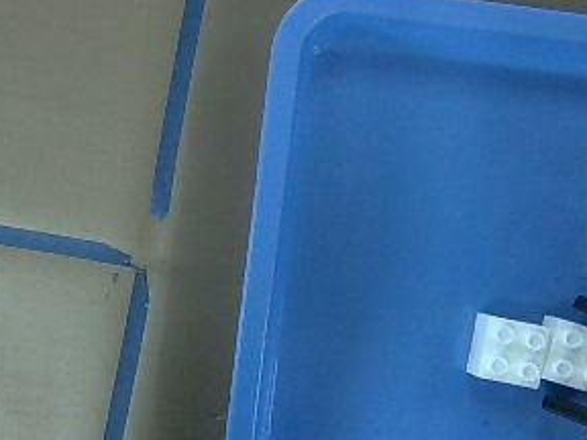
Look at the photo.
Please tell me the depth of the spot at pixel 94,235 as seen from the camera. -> 482 millimetres
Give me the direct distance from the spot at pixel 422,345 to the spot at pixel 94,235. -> 181 millimetres
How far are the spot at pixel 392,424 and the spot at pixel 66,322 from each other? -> 178 millimetres
